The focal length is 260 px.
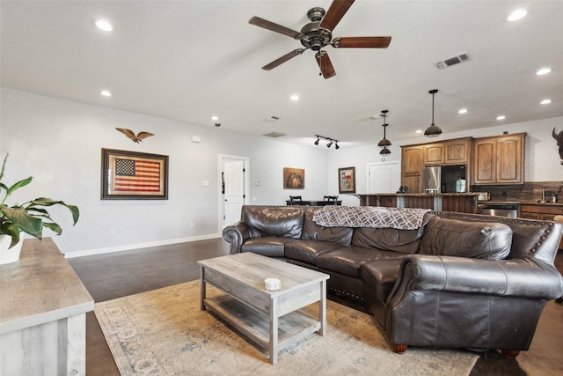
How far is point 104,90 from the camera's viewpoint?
12.8 feet

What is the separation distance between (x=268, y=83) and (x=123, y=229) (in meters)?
3.81

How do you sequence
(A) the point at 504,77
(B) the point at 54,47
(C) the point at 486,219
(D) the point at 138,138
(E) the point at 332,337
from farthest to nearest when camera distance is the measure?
1. (D) the point at 138,138
2. (A) the point at 504,77
3. (B) the point at 54,47
4. (C) the point at 486,219
5. (E) the point at 332,337

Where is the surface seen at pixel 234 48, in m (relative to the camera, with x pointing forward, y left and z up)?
(2.77, 0.51, 1.51)

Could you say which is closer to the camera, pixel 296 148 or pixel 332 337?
pixel 332 337

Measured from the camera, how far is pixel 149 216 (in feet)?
16.9

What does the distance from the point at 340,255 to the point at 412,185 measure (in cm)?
525

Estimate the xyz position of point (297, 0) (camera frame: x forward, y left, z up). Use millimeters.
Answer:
(2064, -132, 1515)

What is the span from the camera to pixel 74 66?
3148mm

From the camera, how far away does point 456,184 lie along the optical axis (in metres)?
6.14

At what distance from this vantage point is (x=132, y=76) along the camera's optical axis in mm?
3408

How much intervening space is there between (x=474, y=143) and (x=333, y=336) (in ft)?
20.1

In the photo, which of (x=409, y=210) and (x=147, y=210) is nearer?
(x=409, y=210)

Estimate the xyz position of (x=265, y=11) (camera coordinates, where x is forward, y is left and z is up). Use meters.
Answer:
(2.21, 0.14, 1.52)

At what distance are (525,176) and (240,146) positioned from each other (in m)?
6.51

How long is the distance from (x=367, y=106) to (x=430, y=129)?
1149 millimetres

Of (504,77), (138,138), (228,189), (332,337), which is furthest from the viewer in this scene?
(228,189)

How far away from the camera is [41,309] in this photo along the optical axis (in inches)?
33.5

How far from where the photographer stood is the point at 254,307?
5.86 feet

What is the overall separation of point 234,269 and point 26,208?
1.38 metres

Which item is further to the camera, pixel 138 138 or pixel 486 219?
pixel 138 138

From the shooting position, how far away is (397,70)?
325 cm

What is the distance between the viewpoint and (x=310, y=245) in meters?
3.03
